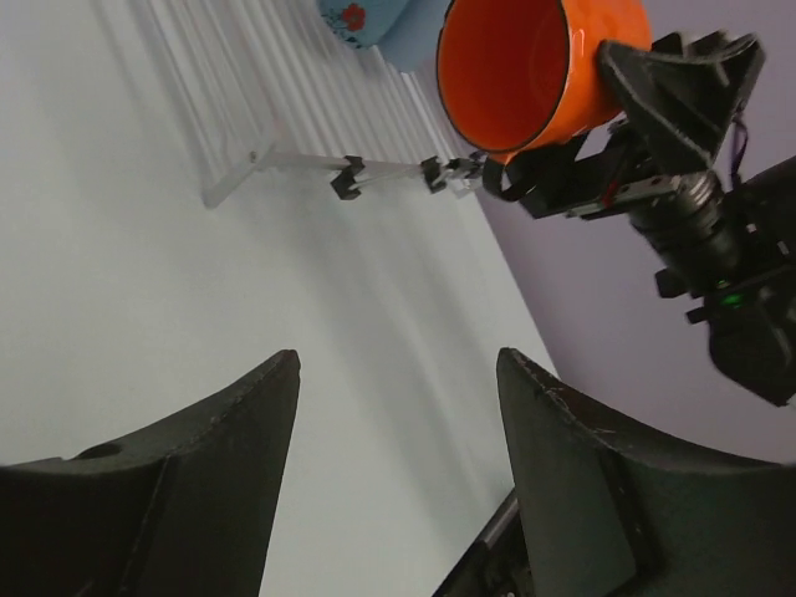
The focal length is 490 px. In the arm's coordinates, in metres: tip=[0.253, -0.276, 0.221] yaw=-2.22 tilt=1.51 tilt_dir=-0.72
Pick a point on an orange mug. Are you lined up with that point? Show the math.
Orange mug: pixel (518, 77)
Going straight down, the gripper lands at: (125, 481)
Gap right in the picture ≈ 0.069 m
Gap up in the picture ≈ 0.200 m
Picture right, in the arm's axes = (cos(yaw), sin(yaw)) = (cos(-2.22), sin(-2.22)) = (-0.605, -0.797)
Picture up, in the arm's axes = (-sin(yaw), cos(yaw)) = (0.797, -0.605)
Move = gap right * picture right + gap up * picture up = 0.069 * (-0.605, -0.797) + 0.200 * (0.797, -0.605) = (0.118, -0.176) m
New position = tip + move = (0.253, -0.276) + (0.118, -0.176) = (0.371, -0.452) m
Length of the move = sqrt(0.118^2 + (-0.176)^2) = 0.212 m
Lined up (within 0.02 m)? 0.212 >= 0.02, so no
